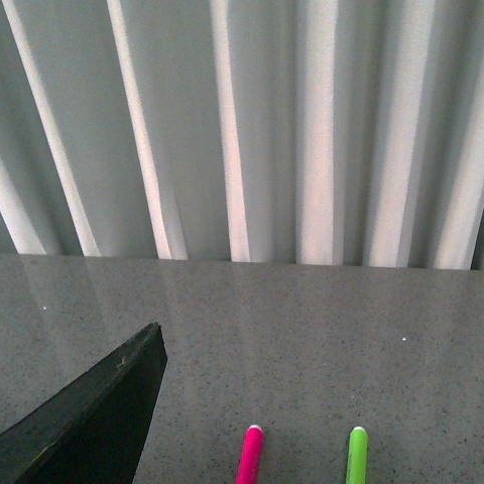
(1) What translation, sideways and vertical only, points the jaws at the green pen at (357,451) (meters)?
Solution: right 0.052 m, down 0.266 m
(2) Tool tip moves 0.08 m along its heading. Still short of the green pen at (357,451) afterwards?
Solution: yes
